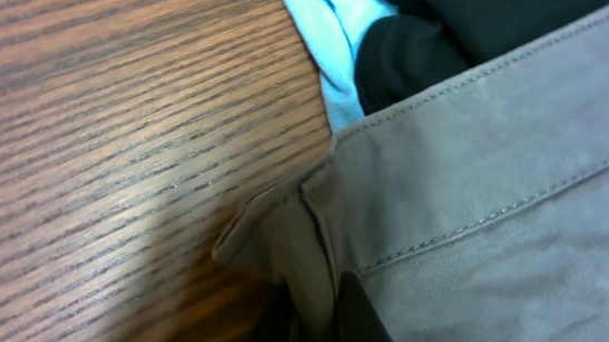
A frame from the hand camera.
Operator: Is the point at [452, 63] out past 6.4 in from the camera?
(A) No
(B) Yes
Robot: (A) No
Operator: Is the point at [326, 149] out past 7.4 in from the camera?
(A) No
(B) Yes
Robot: (A) No
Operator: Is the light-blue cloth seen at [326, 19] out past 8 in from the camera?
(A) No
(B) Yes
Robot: (A) No
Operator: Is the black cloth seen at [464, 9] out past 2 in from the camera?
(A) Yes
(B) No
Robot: (A) Yes
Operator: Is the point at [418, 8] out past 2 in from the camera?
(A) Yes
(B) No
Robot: (A) Yes
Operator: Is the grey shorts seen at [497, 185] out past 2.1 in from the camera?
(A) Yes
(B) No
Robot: (A) Yes
